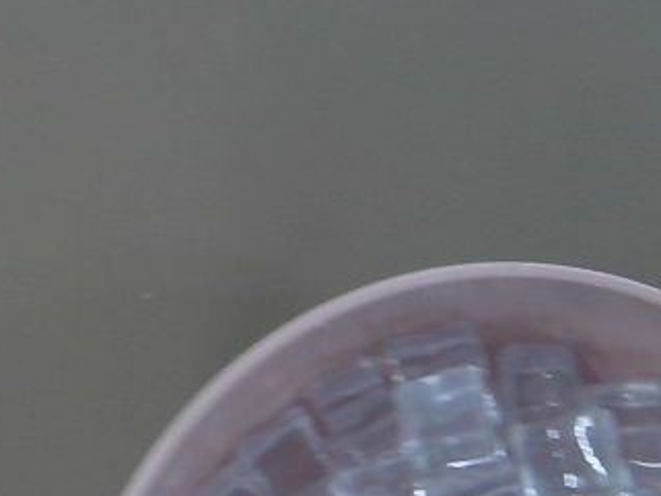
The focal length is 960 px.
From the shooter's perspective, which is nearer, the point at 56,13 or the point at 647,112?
the point at 56,13

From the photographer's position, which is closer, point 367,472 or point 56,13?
point 367,472

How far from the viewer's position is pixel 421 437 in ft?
0.858

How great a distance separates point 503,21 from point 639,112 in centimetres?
5.8

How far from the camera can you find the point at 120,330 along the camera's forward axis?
1.017 feet

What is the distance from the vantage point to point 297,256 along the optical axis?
323 millimetres

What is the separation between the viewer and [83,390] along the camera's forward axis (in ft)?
1.001

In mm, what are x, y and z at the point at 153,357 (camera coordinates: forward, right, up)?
(310, -58, -36)

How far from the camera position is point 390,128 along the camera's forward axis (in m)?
0.335

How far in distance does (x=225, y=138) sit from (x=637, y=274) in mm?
149

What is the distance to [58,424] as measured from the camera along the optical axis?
0.992 ft

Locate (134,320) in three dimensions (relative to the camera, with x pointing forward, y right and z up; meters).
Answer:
(0.311, -0.064, -0.024)

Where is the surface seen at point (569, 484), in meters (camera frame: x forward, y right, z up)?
(0.267, 0.064, -0.064)

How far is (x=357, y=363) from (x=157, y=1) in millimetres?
152

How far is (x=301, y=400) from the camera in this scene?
260 millimetres

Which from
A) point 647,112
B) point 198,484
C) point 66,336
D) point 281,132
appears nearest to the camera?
point 198,484

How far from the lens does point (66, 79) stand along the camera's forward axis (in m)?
0.320

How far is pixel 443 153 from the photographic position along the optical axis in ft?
1.105

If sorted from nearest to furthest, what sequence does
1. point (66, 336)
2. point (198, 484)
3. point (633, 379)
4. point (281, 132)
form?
point (198, 484) → point (633, 379) → point (66, 336) → point (281, 132)

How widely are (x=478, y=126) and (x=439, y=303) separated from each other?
0.105 m

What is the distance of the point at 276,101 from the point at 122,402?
0.115 metres

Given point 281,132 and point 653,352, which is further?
point 281,132

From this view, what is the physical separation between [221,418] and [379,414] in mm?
48
